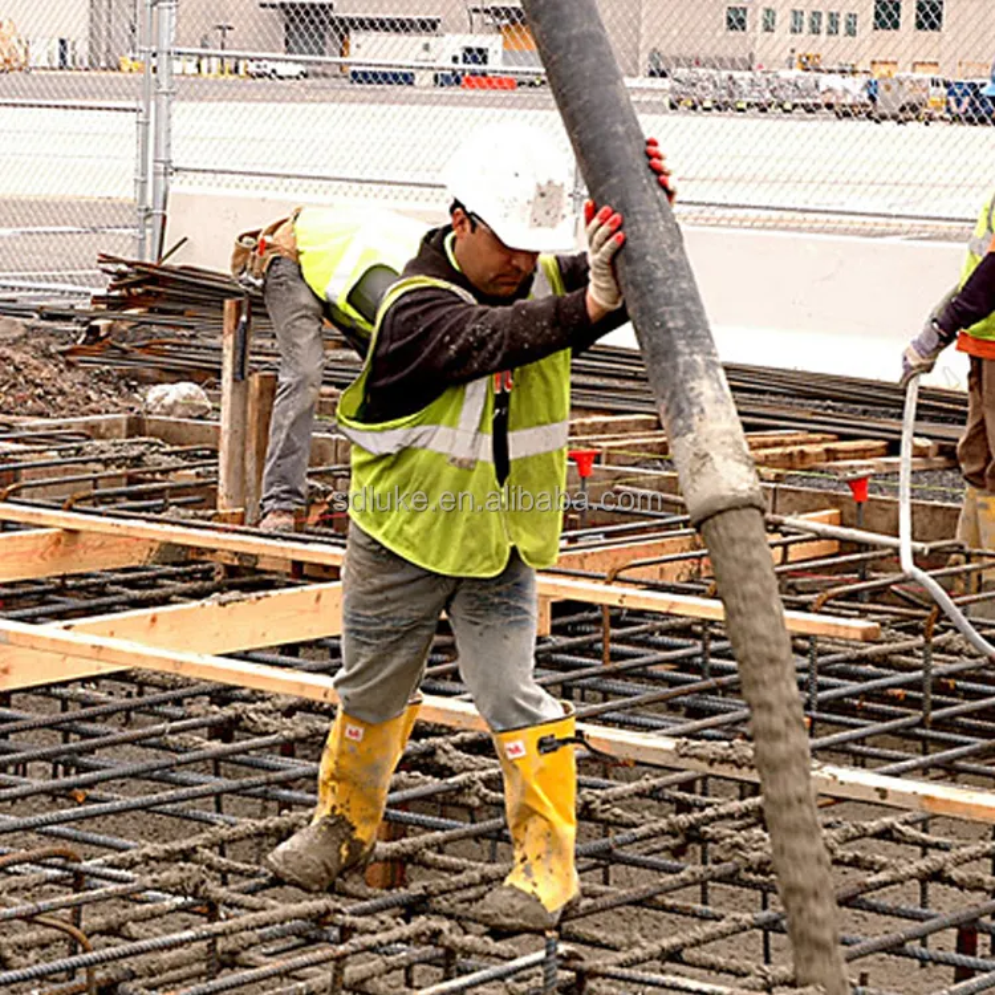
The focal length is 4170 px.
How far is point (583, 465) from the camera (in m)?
17.825
